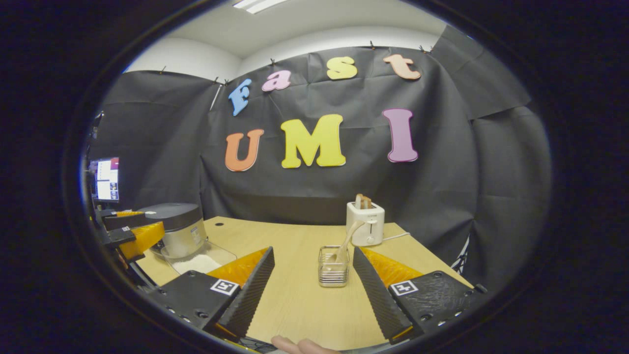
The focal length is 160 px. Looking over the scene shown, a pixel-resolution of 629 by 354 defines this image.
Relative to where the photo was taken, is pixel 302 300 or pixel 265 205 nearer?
pixel 302 300

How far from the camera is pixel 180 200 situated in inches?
33.39

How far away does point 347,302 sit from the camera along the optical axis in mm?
269

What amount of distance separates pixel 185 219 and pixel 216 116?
104.9 centimetres

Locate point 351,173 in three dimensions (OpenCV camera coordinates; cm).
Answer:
(18.7, -10.4, 75.0)

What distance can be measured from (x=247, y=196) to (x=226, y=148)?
43.8cm

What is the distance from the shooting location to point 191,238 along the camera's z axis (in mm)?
398

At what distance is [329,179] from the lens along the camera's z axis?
790 millimetres

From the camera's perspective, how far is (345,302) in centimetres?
27.3

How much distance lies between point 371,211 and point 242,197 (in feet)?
2.53

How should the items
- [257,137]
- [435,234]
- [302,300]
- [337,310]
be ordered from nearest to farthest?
[337,310], [302,300], [435,234], [257,137]

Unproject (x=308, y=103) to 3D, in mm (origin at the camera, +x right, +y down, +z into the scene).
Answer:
(-24, -585, 805)

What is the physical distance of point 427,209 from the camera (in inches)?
26.29

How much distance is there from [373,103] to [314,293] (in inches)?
36.56

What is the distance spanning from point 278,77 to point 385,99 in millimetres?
762

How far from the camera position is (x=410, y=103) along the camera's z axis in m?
0.60

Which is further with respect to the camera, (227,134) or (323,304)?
(227,134)

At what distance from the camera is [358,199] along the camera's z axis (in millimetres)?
672

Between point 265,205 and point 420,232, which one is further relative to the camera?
point 265,205

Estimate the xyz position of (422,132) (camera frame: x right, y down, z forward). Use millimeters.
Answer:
(547, -341, 617)

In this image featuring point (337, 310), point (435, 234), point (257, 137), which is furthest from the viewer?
point (257, 137)

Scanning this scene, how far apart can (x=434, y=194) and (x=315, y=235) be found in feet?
2.10

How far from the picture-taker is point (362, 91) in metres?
0.70
